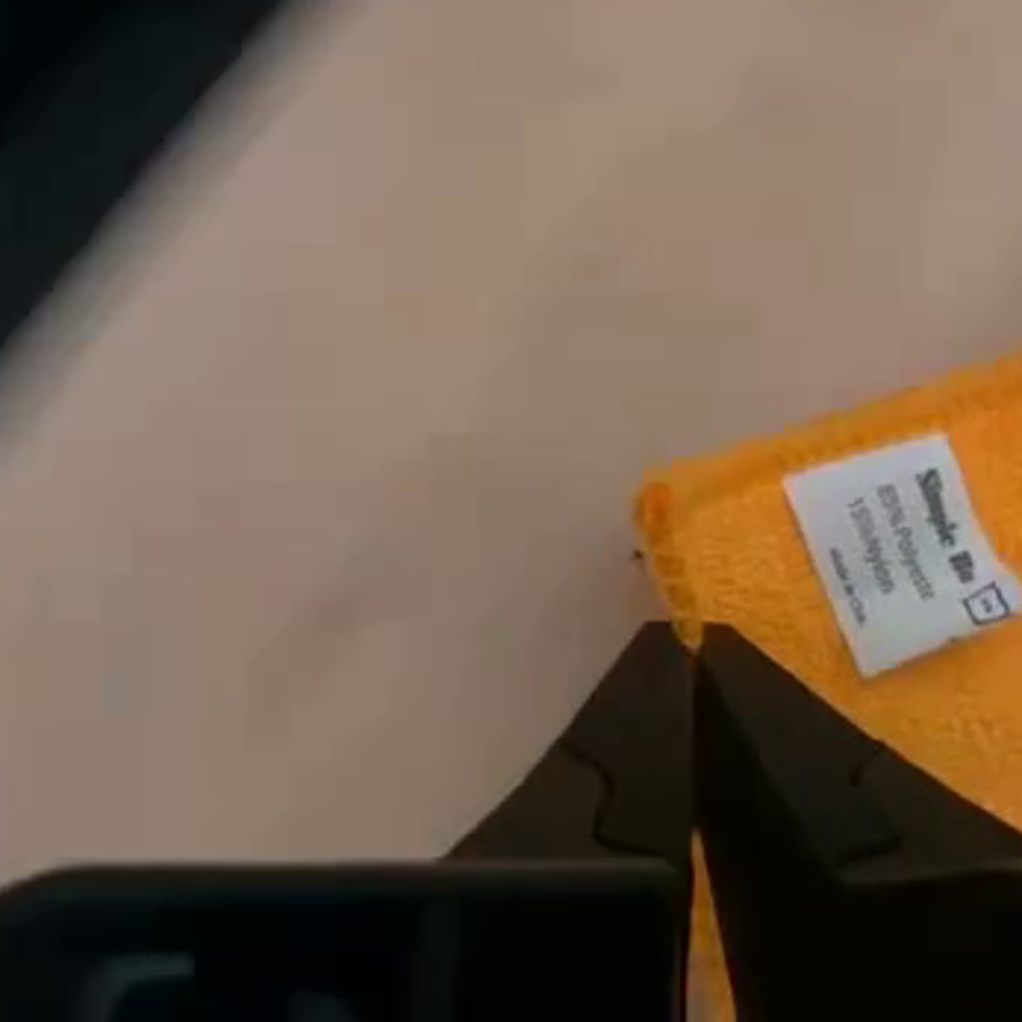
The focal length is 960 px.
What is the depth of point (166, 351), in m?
0.130
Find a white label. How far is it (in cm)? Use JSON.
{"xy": [899, 561], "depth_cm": 11.9}
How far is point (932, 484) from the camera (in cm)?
12.1
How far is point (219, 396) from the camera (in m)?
0.129
